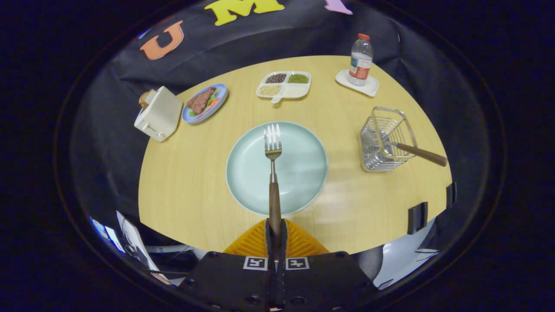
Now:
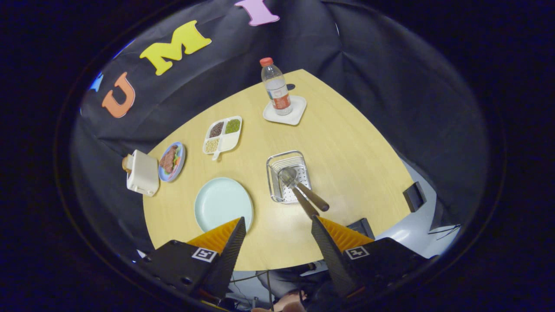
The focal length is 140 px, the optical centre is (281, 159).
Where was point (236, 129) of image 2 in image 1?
[305, 82]
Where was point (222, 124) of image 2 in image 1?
[284, 75]
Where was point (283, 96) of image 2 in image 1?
[367, 68]
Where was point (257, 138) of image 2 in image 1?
[329, 96]
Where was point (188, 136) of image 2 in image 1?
[233, 80]
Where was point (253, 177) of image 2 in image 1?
[324, 131]
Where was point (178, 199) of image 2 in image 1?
[199, 145]
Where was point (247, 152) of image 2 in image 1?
[318, 105]
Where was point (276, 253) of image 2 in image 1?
[335, 233]
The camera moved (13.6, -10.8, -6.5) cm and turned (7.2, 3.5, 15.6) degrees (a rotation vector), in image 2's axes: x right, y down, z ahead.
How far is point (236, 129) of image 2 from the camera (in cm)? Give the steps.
In image 1: (305, 82)
Lens distortion: too large to triangulate
Depth by eye ≈ 45.9 cm
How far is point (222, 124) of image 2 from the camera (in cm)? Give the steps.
In image 1: (284, 75)
Lens distortion: too large to triangulate
Depth by eye ≈ 49.3 cm
